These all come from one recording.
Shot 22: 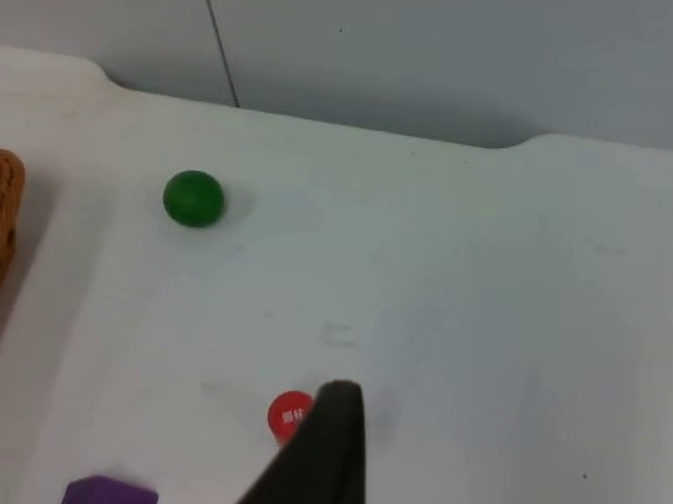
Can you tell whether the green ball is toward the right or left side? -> left
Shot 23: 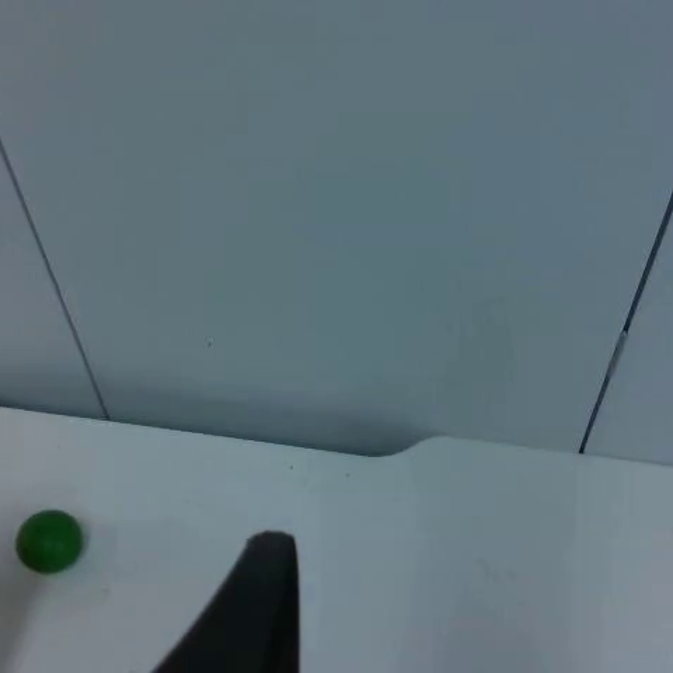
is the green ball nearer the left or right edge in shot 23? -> left
